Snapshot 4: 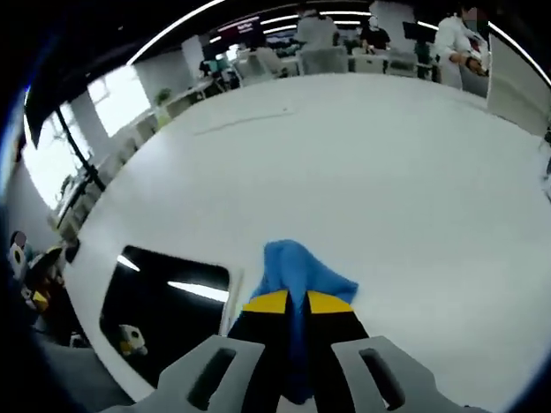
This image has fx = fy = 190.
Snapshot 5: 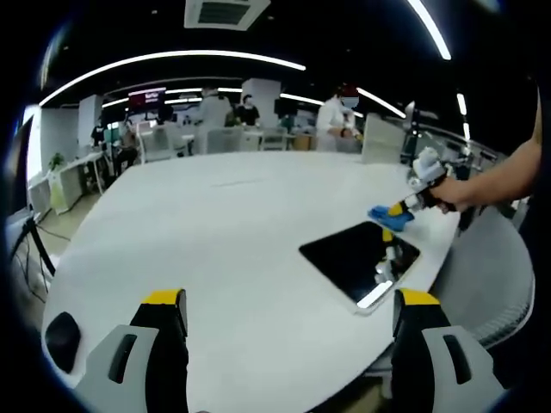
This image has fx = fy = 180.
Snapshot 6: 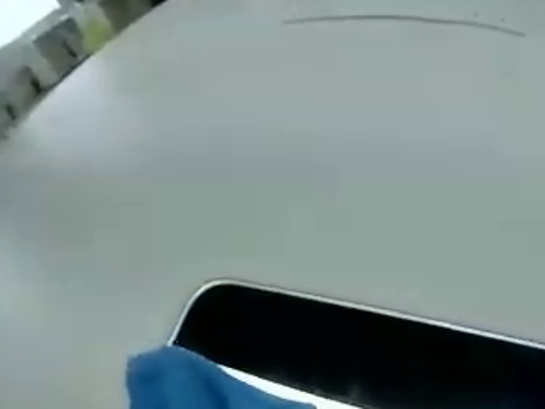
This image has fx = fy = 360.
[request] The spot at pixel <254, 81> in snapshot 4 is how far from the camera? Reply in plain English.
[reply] Looks like 180.0 cm.
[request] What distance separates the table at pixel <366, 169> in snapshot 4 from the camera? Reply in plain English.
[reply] Roughly 20.9 cm from the viewpoint.
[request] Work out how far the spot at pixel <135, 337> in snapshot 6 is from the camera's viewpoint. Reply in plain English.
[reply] Maybe 16.2 cm.
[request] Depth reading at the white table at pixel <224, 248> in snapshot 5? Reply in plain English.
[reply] About 30.3 cm from the camera.
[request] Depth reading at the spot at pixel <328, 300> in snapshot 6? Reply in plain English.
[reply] Maybe 14.9 cm.
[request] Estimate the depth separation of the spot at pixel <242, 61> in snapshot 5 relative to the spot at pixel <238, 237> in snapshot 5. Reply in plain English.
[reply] by 324.1 cm
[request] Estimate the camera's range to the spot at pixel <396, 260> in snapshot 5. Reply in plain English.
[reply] About 29.0 cm.
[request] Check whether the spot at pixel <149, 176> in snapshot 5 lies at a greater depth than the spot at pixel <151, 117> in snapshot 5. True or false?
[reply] false
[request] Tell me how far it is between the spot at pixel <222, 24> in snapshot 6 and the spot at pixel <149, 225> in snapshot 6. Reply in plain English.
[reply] Around 40.1 cm, point to point.
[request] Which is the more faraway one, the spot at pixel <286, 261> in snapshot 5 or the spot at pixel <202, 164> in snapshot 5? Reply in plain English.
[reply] The farther one is the spot at pixel <202, 164> in snapshot 5.
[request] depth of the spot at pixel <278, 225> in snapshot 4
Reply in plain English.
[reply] Its depth is about 18.8 cm.
